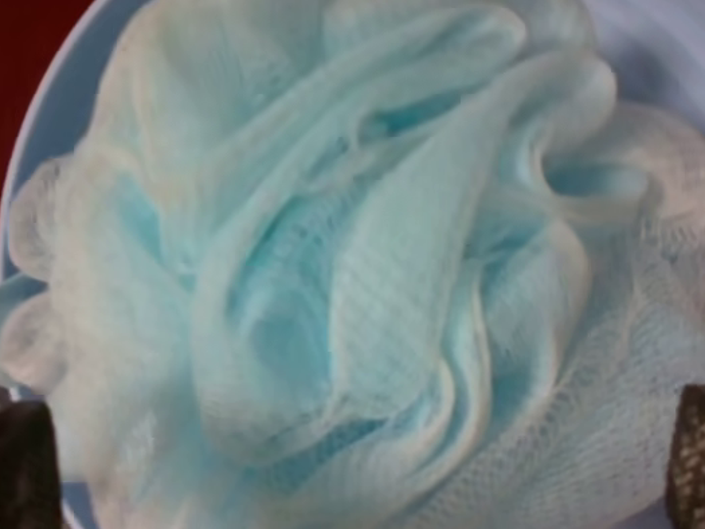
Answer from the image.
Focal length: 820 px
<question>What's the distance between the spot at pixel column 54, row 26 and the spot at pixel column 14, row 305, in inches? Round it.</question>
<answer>3 in</answer>
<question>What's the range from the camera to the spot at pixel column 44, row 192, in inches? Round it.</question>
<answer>9 in</answer>
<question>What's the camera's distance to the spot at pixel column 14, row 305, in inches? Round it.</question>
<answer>8 in</answer>
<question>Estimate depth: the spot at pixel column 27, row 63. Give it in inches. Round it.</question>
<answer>9 in</answer>
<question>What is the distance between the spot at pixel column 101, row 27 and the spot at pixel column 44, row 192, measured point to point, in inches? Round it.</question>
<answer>2 in</answer>
